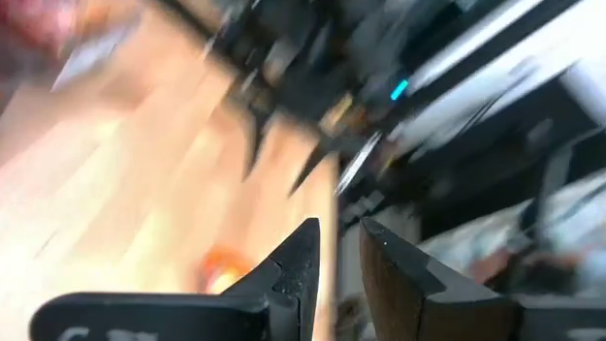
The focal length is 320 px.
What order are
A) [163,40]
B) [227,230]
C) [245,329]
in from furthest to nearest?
[163,40] → [227,230] → [245,329]

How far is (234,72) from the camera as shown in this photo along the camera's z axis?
72.2cm

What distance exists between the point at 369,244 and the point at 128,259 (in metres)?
0.347

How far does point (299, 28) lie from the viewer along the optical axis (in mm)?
648

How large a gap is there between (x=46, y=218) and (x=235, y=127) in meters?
0.352

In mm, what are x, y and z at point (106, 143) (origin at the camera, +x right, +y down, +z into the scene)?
(-252, -34, 403)

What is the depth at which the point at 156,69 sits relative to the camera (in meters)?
0.542

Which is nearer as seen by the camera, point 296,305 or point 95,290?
point 296,305

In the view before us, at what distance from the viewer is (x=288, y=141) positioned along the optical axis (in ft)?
2.400

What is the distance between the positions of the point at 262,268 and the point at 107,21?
466mm

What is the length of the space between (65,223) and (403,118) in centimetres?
67.9

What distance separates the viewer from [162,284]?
1.184 feet

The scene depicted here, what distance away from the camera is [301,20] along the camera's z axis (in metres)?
0.639

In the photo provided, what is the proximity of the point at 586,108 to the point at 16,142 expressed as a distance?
3.190m

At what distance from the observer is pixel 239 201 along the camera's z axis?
517 millimetres

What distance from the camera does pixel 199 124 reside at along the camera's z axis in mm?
547

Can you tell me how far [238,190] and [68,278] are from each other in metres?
0.267

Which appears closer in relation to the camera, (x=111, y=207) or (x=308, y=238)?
(x=308, y=238)

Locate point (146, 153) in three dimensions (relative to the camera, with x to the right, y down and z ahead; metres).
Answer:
(-0.218, -0.023, 0.440)

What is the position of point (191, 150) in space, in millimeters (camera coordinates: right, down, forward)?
(-178, -31, 503)

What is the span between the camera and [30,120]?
35.2 cm

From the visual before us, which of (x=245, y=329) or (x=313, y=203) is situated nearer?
(x=245, y=329)

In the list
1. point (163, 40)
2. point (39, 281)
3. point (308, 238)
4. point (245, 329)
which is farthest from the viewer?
point (163, 40)
